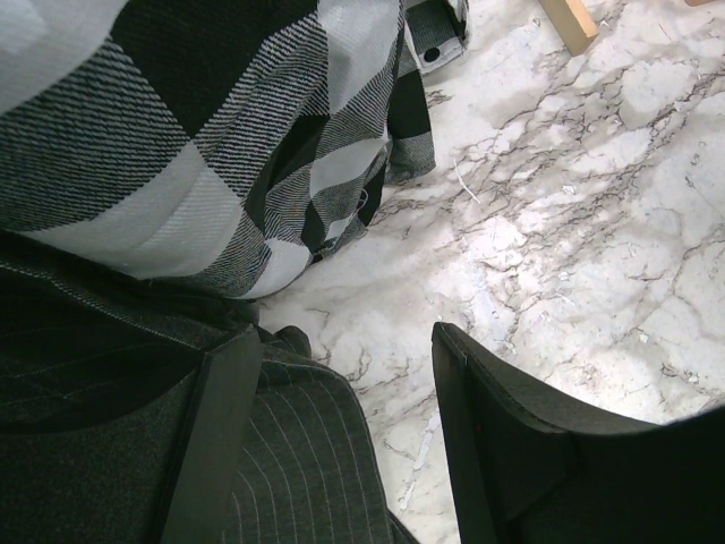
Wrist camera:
(1) Quick one: pixel (x=5, y=247) or pixel (x=262, y=155), which is farther out from the camera?
Solution: Farther: pixel (x=262, y=155)
(2) Find the depth of pixel (x=527, y=209). Report lengths in m.
Solution: Close to 0.336 m.
(3) Estimate the distance that separates pixel (x=320, y=67) and pixel (x=262, y=155). Report lengths in m.
Solution: Best guess: 0.024 m.
